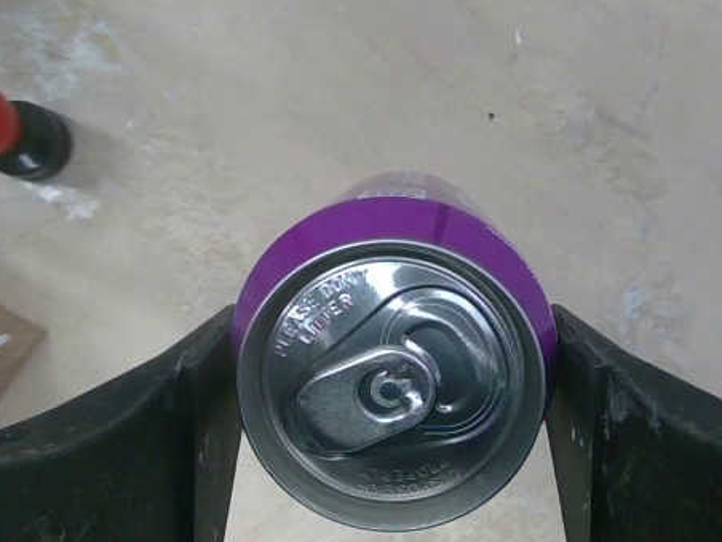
The purple beverage can is approximately 6.0cm in width.
The distance from the camera to the purple beverage can is 10.9cm.
